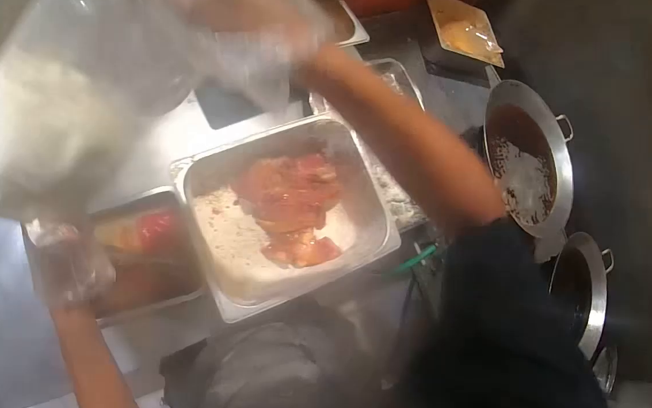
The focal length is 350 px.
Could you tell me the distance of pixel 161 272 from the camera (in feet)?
1.853

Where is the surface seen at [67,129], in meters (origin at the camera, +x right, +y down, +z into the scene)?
(-0.159, -0.048, 0.173)

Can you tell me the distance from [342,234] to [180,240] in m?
0.309

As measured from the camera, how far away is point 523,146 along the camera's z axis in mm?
1000

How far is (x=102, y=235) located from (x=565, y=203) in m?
1.313

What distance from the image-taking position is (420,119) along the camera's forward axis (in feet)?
0.821

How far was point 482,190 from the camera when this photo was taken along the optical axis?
285 mm

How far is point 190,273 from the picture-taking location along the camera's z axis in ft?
1.878

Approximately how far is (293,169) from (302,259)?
0.551 ft

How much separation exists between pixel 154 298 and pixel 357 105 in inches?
21.00

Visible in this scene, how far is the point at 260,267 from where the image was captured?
0.638 meters

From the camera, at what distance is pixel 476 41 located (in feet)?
3.905

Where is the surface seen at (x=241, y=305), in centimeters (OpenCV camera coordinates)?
(-12.4, 15.3, 50.8)

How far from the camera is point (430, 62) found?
118.3 centimetres

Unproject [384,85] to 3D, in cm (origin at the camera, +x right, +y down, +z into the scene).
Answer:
(4.3, -8.0, 23.1)

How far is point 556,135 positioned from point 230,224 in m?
1.131

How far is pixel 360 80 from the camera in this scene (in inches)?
8.66

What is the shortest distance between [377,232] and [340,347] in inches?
9.84
